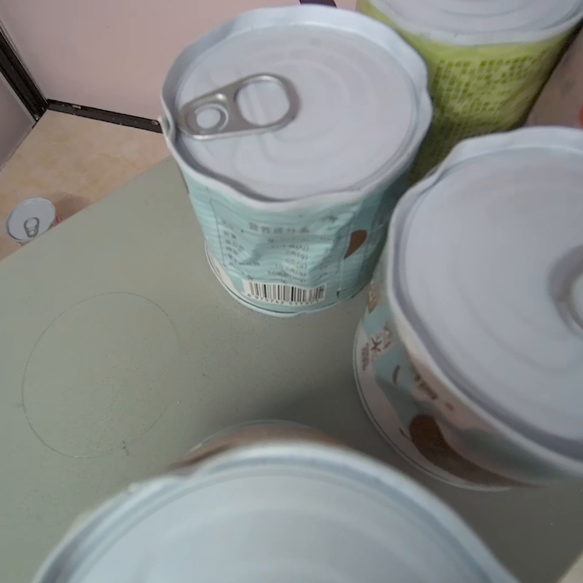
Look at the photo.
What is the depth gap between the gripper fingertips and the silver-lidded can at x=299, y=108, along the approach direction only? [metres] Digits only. 0.053
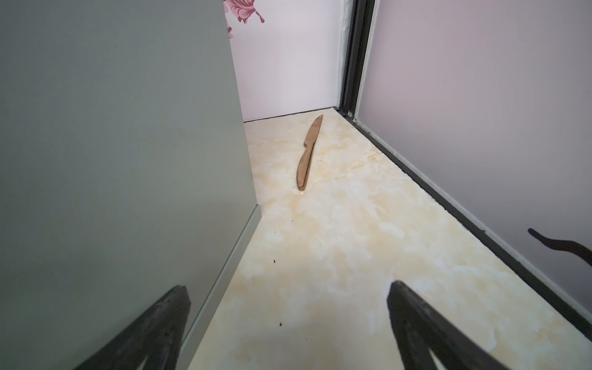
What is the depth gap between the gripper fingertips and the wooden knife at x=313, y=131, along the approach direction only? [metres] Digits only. 0.319
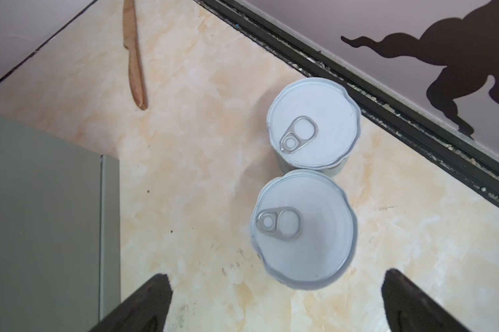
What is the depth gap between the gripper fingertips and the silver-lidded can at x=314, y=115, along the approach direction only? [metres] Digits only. 0.112
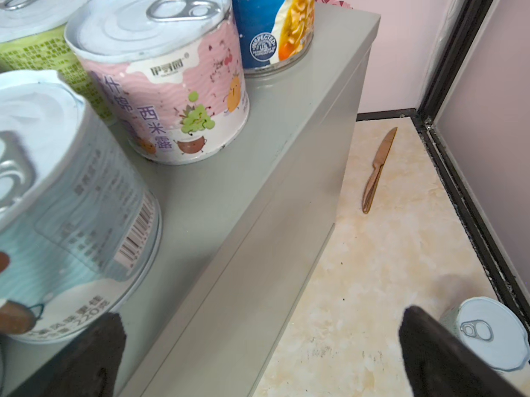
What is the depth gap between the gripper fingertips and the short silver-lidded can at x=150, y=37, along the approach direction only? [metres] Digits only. 0.067
